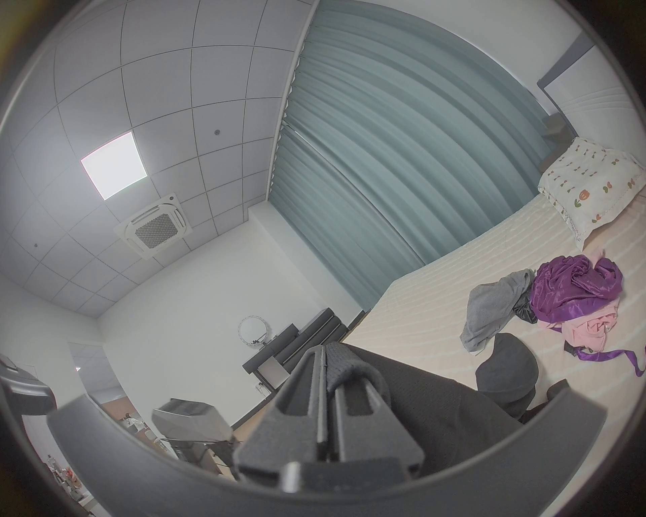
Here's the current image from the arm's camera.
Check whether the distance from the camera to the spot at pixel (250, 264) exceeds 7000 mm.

no

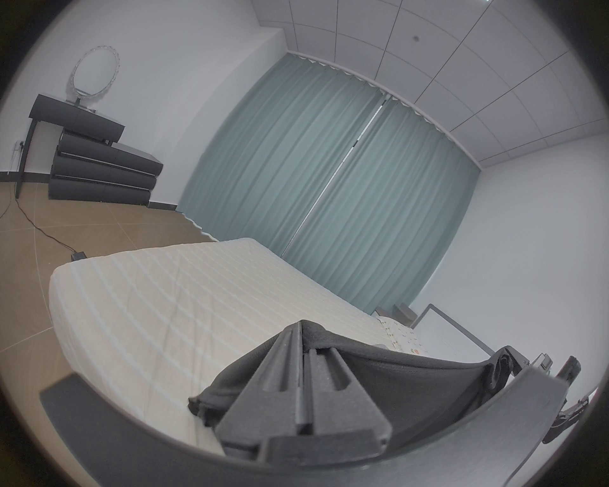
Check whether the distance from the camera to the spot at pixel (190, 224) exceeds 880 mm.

yes

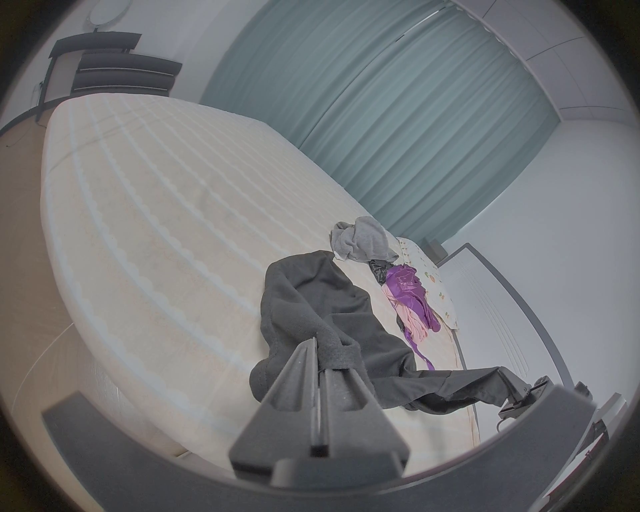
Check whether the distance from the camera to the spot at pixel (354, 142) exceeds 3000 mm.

no

